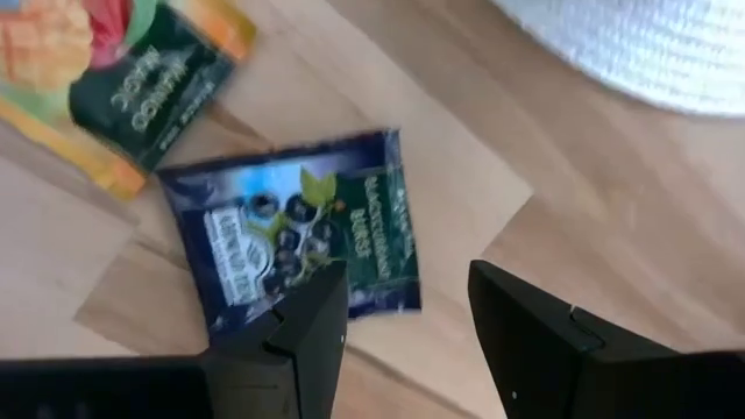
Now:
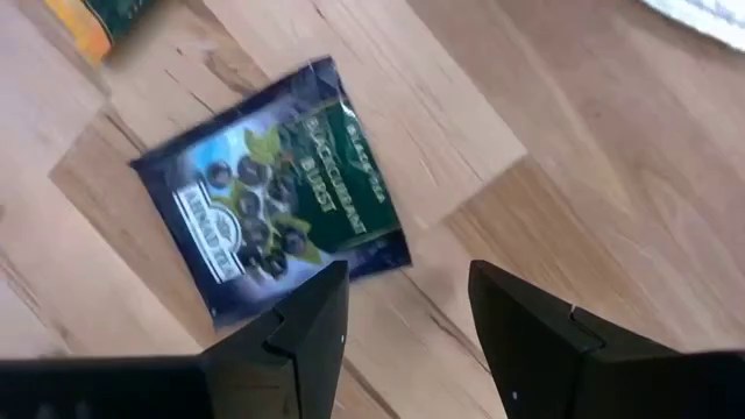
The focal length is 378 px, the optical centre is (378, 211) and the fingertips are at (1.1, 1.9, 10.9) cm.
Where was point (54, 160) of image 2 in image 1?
[77, 303]
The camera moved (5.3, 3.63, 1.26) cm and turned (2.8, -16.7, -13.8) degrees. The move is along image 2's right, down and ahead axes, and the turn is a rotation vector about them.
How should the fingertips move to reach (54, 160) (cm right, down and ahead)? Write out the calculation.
Same point in image 1: (77, 303)
Lens distortion: small
Corrected for the turn = (77, 303) rotated by (-2.8, 16.7, 13.8) degrees = (212, 255)
Shift in x = 212 − 54 = 158 px
Pixels from centre = 212 − 378 = -166 px
Depth = (focal length × move right − pixels from centre × move ahead) / shift = (378 × 5.3 − (-166) × 1.26) / 158 = (2003.4 − (-209.16)) / 158 = 2212.56 / 158 = 14.0 cm
Right of the camera ≈ -12.2 cm
Down from the camera ≈ -1.9 cm
Offset = (right, down, depth) − fingertips = (-12.2, -1.9, 14.0) − (1.1, 1.9, 10.9) = (-13.3, -3.8, 3.1) cm
Is that point where the fingertips would close? no
